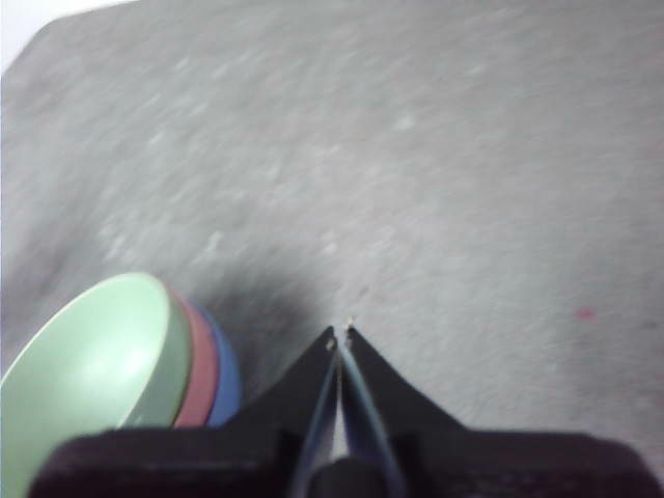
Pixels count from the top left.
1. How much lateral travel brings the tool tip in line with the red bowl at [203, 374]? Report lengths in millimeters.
78 mm to the left.
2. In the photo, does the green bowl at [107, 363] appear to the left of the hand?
Yes.
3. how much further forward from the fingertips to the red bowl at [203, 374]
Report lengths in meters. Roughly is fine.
Around 0.11 m.
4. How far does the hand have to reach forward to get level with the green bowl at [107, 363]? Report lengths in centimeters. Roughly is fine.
Around 17 cm.
